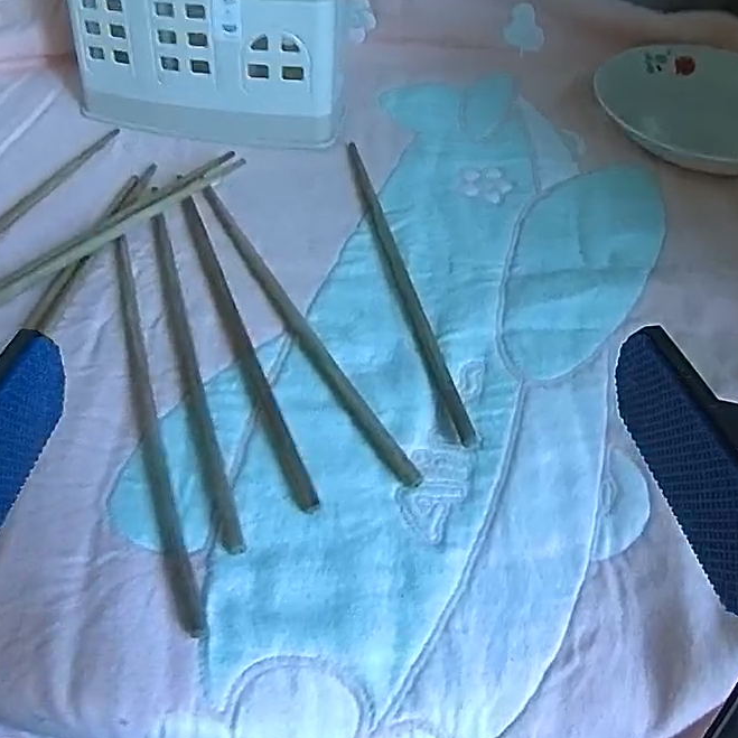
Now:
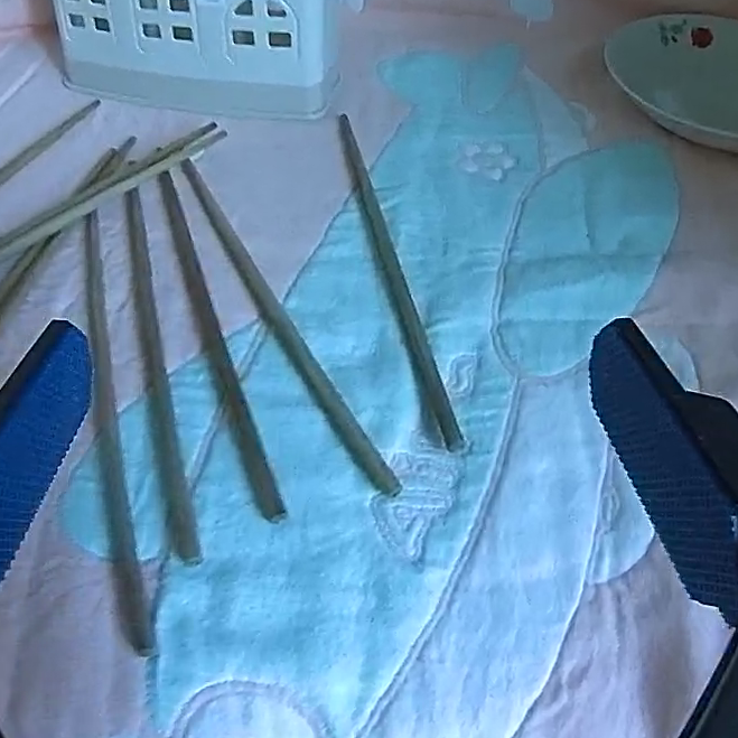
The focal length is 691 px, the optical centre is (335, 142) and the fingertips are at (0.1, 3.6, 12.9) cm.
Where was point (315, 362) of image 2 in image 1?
[338, 369]
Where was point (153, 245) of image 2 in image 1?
[182, 266]
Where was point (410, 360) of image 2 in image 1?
[425, 367]
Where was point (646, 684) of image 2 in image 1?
[649, 647]
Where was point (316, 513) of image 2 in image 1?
[346, 504]
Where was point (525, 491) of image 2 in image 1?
[533, 480]
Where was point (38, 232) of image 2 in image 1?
[71, 254]
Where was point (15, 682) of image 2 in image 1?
[75, 668]
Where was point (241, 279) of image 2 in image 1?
[266, 296]
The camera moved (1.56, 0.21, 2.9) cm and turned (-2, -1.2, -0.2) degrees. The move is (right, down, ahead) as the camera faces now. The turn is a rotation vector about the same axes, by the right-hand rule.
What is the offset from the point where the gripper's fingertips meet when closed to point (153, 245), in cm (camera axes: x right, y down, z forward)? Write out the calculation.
In image 1: (182, 266)
Lens distortion: small
Corrected for the turn = (182, 266) rotated by (2, 1.2, 0.2) degrees = (198, 240)
Parallax in x = 198 - 153 = 45 px
Pixels from centre = 198 - 335 = -137 px
Depth = (focal length * move right - pixels from centre * move ahead) / parallax = (691 * 1.56 - (-137) * 2.9) / 45 = (1077.96 - (-397.3)) / 45 = 1475.26 / 45 = 32.8 cm
Right of the camera ≈ -8.9 cm
Down from the camera ≈ 5.1 cm
Offset = (right, down, depth) - fingertips = (-8.9, 5.1, 32.8) - (0.1, 3.6, 12.9) = (-9.0, 1.5, 19.9) cm
Between the fingers? no
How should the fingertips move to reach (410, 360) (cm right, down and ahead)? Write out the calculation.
In image 1: (425, 367)
Lens distortion: small
Corrected for the turn = (425, 367) rotated by (2, 1.2, 0.2) degrees = (438, 342)
Parallax in x = 438 - 410 = 28 px
Pixels from centre = 438 - 335 = 103 px
Depth = (focal length * move right - pixels from centre * move ahead) / parallax = (691 * 1.56 - 103 * 2.9) / 28 = (1077.96 - 298.7) / 28 = 779.26 / 28 = 27.8 cm
Right of the camera ≈ 3.2 cm
Down from the camera ≈ 9.2 cm
Offset = (right, down, depth) - fingertips = (3.2, 9.2, 27.8) - (0.1, 3.6, 12.9) = (3.1, 5.6, 14.9) cm
Between the fingers? no
